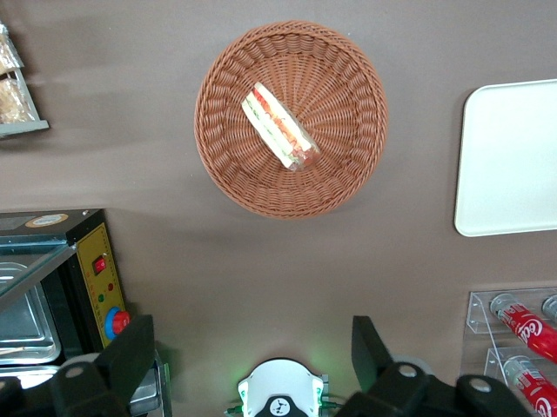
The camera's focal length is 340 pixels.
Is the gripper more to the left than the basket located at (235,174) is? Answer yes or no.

No.

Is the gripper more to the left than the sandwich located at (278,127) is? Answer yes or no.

Yes.

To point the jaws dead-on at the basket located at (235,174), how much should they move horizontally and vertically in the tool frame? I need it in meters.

Left by 0.062 meters, up by 0.049 meters.

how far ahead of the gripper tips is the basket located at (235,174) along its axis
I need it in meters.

0.417 meters.

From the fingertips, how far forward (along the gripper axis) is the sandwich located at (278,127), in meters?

0.330 meters.

